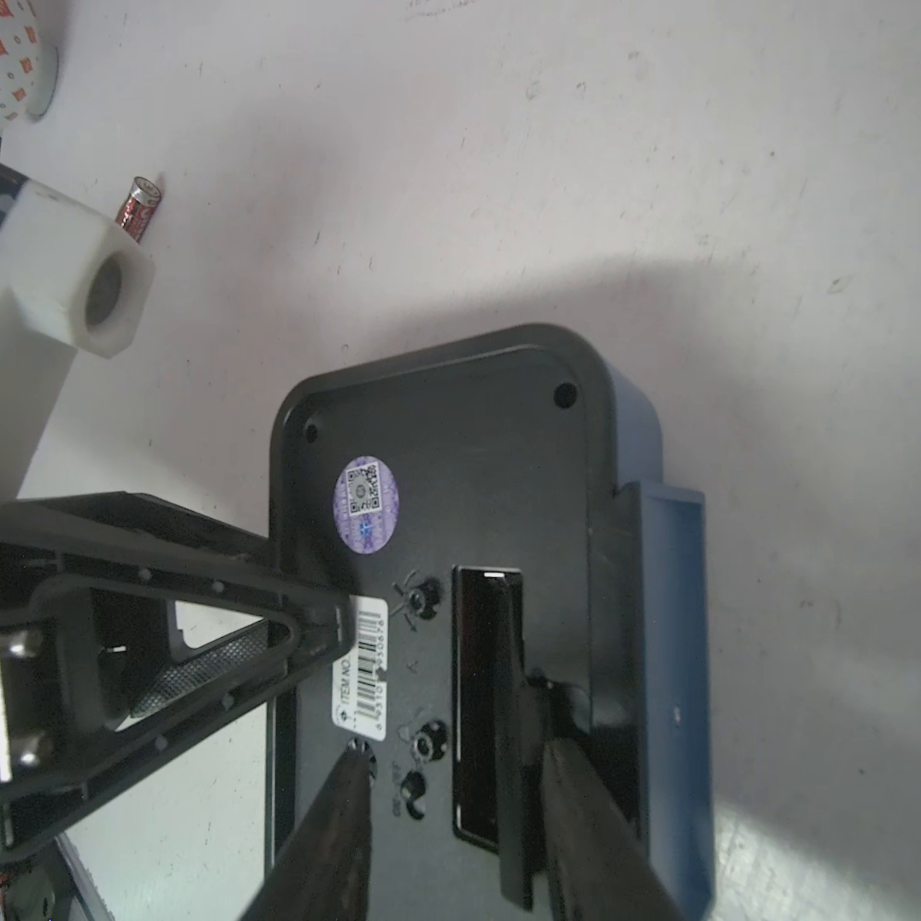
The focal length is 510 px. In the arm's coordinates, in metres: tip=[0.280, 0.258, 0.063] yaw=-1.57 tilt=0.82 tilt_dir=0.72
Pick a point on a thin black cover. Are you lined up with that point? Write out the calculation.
Thin black cover: at (515, 766)
Spot straight below the gripper: (448, 741)
Gap right in the image ≈ 0.017 m
Gap up in the image ≈ 0.001 m
Image right, in the arm's axes = (cos(yaw), sin(yaw)) = (cos(-1.57), sin(-1.57)) = (0.001, -1.000)
Image up, in the arm's axes = (-sin(yaw), cos(yaw)) = (1.000, 0.001)
Move = gap right · image right + gap up · image up = 0.017 · (0.001, -1.000) + 0.001 · (1.000, 0.001) = (0.001, -0.017) m
New position = tip + move = (0.280, 0.258) + (0.001, -0.017) = (0.281, 0.241) m
Length of the move = √(0.001² + (-0.017)²) = 0.017 m
Lined up (within 0.02 m)? 0.017 < 0.02, so yes
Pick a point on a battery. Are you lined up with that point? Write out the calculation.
Battery: at (138, 208)
Spot straight below the gripper: (448, 741)
Gap right in the image ≈ -0.208 m
Gap up in the image ≈ 0.202 m
Image right, in the arm's axes = (cos(yaw), sin(yaw)) = (cos(-1.57), sin(-1.57)) = (0.001, -1.000)
Image up, in the arm's axes = (-sin(yaw), cos(yaw)) = (1.000, 0.001)
Move = gap right · image right + gap up · image up = -0.208 · (0.001, -1.000) + 0.202 · (1.000, 0.001) = (0.202, 0.208) m
New position = tip + move = (0.280, 0.258) + (0.202, 0.208) = (0.482, 0.466) m
Length of the move = √(0.202² + 0.208²) = 0.290 m
Lined up (within 0.02 m)? 0.290 ≥ 0.02, so no
